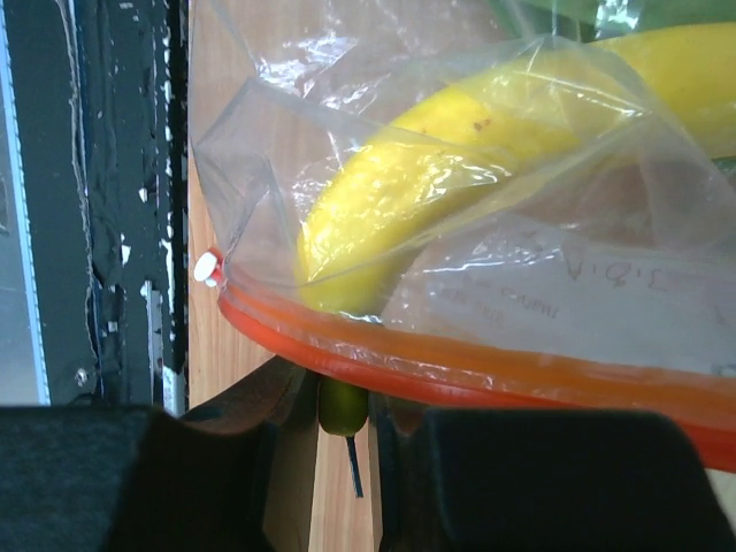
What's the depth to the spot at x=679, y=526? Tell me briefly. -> About 29 millimetres from the camera.
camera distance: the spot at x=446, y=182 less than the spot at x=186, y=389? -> Yep.
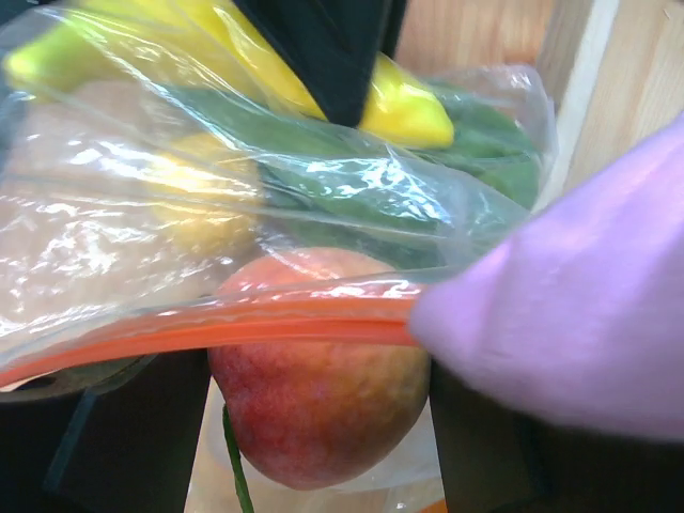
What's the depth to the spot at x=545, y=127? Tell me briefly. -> About 219 millimetres from the camera.
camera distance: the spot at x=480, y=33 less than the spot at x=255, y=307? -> Nope.
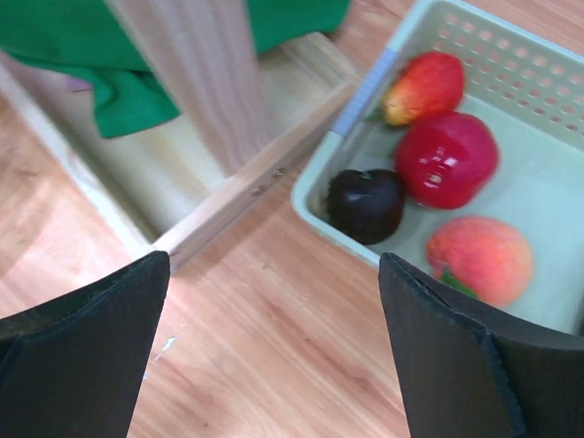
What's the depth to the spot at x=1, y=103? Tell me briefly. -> About 382 millimetres from the camera.
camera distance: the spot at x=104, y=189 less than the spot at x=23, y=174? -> Yep.
